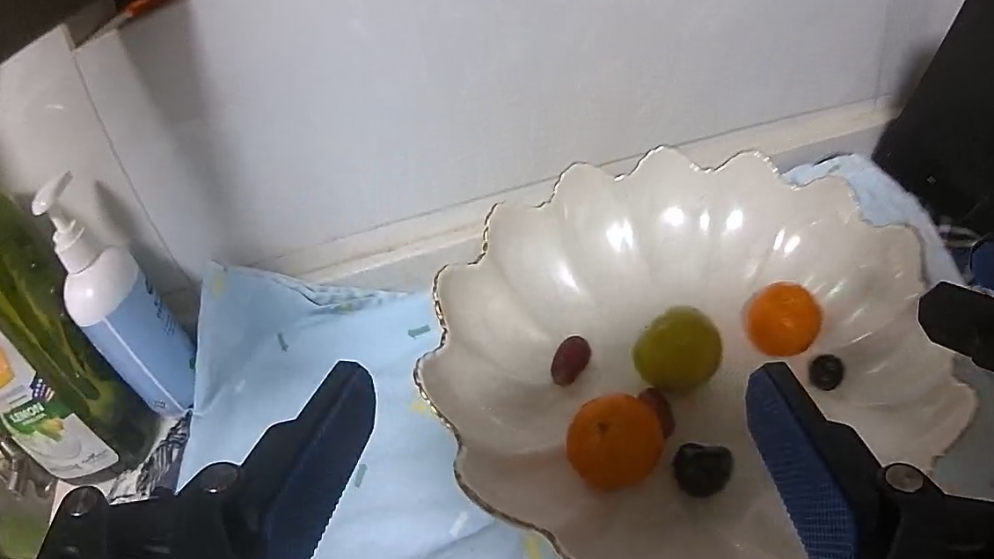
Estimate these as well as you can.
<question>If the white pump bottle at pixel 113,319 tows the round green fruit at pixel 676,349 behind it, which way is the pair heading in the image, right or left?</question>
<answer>left</answer>
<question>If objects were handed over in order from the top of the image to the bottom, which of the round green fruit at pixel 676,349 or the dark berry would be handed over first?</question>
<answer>the round green fruit</answer>
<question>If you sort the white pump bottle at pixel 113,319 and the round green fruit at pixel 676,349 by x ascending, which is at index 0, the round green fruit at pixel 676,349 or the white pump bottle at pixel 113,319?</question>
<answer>the white pump bottle</answer>
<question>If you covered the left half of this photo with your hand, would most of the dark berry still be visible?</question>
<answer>yes</answer>
